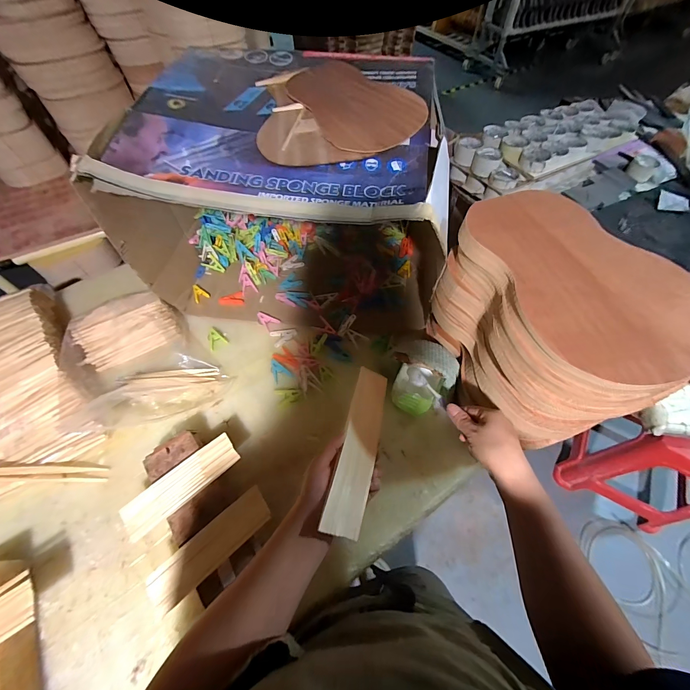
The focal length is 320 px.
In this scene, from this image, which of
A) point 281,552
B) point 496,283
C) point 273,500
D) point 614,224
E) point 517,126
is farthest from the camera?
point 517,126

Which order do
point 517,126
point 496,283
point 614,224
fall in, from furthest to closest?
point 517,126, point 614,224, point 496,283

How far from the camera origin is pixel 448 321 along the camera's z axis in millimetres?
545

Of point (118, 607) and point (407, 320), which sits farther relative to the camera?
point (407, 320)

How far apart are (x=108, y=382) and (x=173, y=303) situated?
0.205 meters

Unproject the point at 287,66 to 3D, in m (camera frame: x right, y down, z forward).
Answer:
(-0.113, -0.548, 0.628)

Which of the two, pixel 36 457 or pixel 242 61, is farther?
pixel 242 61

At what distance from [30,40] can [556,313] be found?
4.103ft

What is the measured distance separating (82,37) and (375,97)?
83.6cm

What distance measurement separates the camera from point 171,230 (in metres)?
0.711

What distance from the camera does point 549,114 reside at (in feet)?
3.704

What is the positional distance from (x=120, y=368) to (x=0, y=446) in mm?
205

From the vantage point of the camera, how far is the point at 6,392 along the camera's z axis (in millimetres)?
545

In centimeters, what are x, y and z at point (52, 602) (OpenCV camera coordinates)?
(-42.7, 37.6, 46.5)

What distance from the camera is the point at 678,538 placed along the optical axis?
1176mm

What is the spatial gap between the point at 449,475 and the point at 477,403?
14.0 cm

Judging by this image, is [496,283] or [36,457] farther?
[36,457]

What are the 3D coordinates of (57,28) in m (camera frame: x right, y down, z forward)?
(-0.686, -0.756, 0.761)

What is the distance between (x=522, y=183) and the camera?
1012 mm

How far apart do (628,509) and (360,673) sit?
1.442 meters

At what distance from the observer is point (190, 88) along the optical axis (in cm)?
58.3

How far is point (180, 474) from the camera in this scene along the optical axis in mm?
488

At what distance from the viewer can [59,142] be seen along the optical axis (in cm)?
94.7
